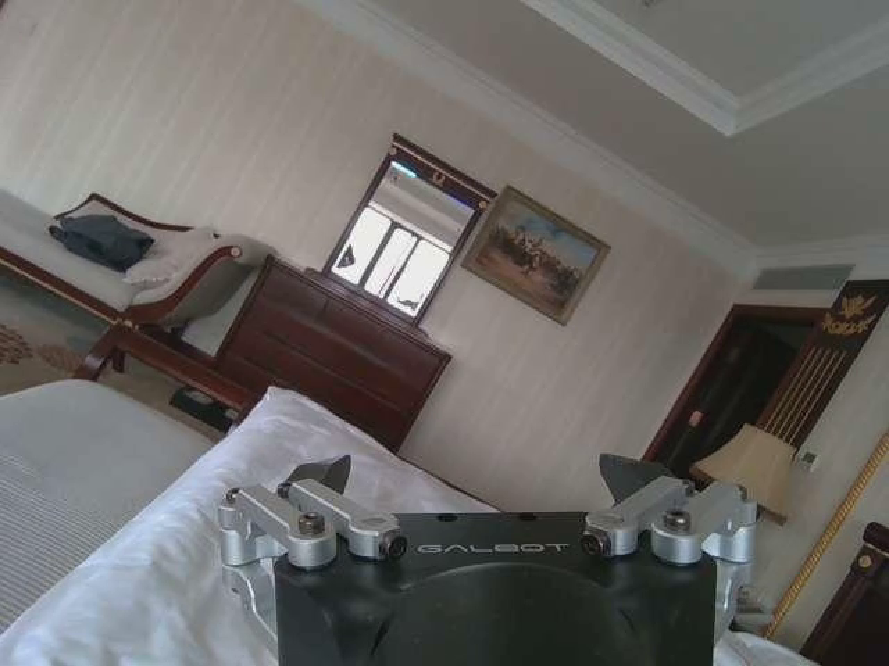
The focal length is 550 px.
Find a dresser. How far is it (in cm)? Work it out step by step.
Pixel: (303, 333)
Edge pixels: (242, 309), (422, 406)
Size in pixels = sqrt((422 - 242)^2 + (406 - 309)^2) = 204 px
Actual size ≈ 112.8 cm
Depth = focal length * actual size / size in pixels = 550 * 112.8 / 204 = 304.1 cm
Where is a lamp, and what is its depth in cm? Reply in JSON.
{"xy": [754, 461], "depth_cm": 236.6}
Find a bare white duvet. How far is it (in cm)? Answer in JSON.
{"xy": [149, 600], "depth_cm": 61.9}
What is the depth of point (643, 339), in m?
3.706
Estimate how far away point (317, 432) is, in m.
1.432
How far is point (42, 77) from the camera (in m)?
3.211
